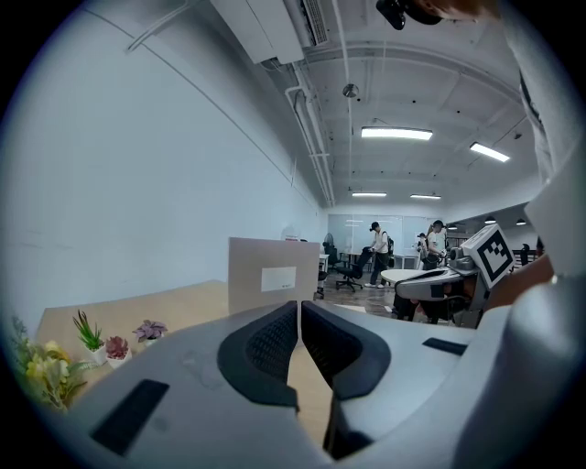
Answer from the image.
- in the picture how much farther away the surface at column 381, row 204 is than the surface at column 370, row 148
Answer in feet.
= 5
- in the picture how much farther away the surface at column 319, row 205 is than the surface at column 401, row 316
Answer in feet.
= 12
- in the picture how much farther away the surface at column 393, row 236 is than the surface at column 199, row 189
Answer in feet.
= 12
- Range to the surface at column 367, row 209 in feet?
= 15
